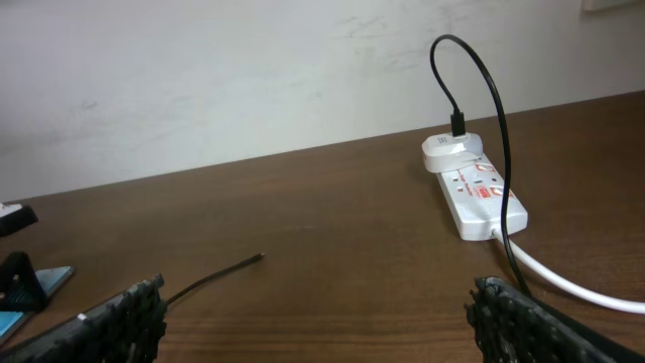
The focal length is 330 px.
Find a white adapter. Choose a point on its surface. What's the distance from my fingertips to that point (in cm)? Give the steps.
Where the fingertips would meet: at (318, 300), depth ~ 9.5 cm
White adapter: at (454, 152), depth ~ 39.4 cm
Forward = object depth - fingertip depth = 39.4 - 9.5 = 29.9 cm
Right of the fingertips ~ 16.2 cm
Down from the fingertips ~ -6.8 cm
Distance = sqrt(forward**2 + right**2 + down**2) = sqrt(29.9**2 + 16.2**2 + (-6.8)**2) = 34.7 cm
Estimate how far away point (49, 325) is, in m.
0.372
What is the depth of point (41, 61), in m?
0.608
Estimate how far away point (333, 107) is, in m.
0.595
